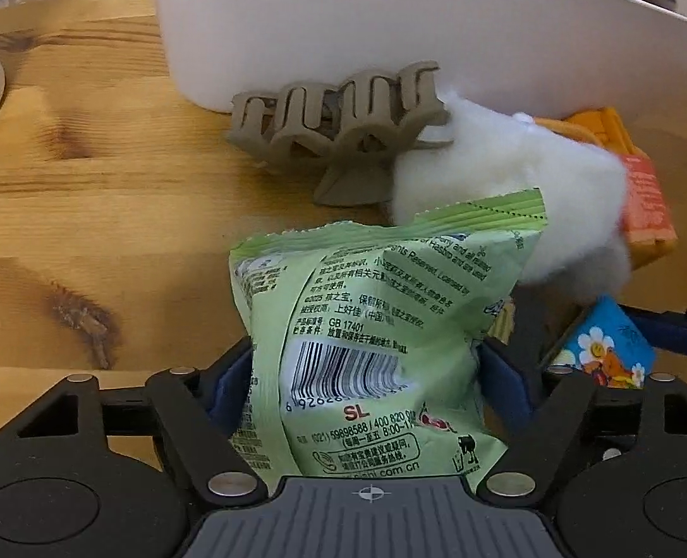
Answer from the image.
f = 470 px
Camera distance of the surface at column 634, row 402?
The estimated depth of the surface at column 634, row 402 from the camera is 82 millimeters.
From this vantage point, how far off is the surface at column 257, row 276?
The depth of the surface at column 257, row 276 is 121 millimeters.
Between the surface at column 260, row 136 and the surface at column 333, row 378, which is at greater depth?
In this photo, of the surface at column 260, row 136 and the surface at column 333, row 378, the more distant one is the surface at column 260, row 136.
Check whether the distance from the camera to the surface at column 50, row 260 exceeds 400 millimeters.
No.
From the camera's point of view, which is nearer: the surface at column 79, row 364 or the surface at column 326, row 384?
When the surface at column 79, row 364 and the surface at column 326, row 384 are compared by distance to the camera, the closer is the surface at column 326, row 384.
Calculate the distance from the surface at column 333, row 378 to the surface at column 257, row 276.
Going straight from the surface at column 333, row 378 to the surface at column 257, row 276 covers 33 millimeters.
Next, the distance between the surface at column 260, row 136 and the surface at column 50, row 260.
Taking depth into account, the surface at column 260, row 136 and the surface at column 50, row 260 are 111 millimeters apart.
